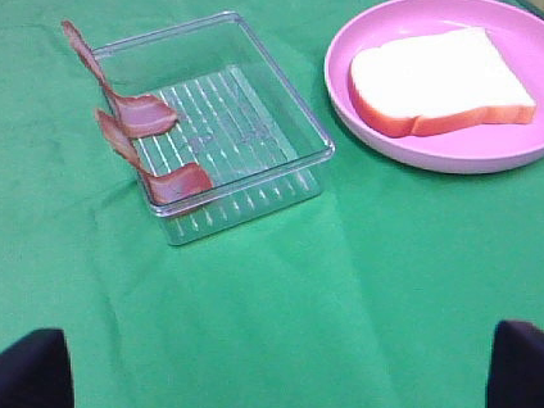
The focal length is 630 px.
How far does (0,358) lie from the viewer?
10.3 cm

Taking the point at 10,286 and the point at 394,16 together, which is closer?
the point at 10,286

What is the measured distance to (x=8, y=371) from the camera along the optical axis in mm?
98

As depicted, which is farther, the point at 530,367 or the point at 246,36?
the point at 246,36

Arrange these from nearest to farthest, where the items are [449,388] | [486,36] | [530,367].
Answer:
[530,367] < [449,388] < [486,36]

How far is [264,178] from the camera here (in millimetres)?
422

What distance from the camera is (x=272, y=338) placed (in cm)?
39.6

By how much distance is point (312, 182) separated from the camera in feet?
1.51

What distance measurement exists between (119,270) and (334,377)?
16.2cm

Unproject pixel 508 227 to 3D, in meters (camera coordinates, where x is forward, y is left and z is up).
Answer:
(0.445, -0.166, -0.017)

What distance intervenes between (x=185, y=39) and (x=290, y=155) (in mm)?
143

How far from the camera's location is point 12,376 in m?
0.10

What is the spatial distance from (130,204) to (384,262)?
0.625ft

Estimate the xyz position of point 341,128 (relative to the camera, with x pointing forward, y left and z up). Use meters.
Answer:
(0.514, -0.057, 0.061)

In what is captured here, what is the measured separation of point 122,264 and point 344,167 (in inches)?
7.13

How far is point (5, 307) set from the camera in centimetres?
41.8

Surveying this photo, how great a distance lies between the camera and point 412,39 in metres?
0.55

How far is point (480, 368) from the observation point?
379 millimetres

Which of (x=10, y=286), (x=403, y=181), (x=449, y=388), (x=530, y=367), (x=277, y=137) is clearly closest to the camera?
(x=530, y=367)

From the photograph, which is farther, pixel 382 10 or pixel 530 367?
pixel 382 10

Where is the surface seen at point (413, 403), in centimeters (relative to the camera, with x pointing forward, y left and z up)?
(36.6, -8.2, -11.5)

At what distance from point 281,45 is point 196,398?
345mm

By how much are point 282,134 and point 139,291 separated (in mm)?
176
